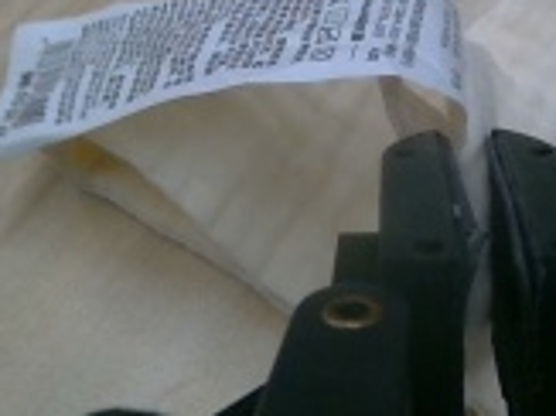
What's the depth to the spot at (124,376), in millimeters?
137 mm
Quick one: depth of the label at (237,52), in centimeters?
10.1 cm
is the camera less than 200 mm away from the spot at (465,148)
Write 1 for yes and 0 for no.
1
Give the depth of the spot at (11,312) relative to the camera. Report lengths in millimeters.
141 mm
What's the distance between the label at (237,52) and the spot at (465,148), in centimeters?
3.4 cm
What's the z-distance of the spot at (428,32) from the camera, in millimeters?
94 mm
